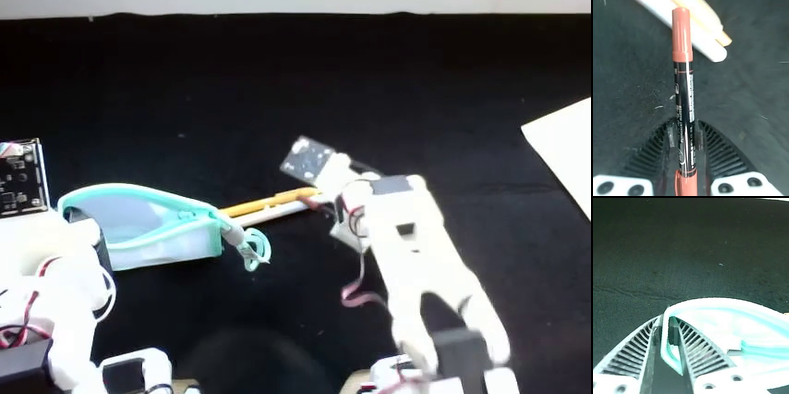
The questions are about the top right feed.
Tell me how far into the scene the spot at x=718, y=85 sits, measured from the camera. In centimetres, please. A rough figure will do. 17 cm
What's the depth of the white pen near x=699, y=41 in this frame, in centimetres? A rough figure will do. 15 cm
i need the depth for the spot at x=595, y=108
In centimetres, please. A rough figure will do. 16 cm
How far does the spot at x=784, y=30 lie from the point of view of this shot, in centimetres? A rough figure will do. 16 cm
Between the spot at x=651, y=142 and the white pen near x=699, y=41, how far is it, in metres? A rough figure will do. 0.09 m
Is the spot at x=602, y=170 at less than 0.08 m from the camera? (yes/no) no
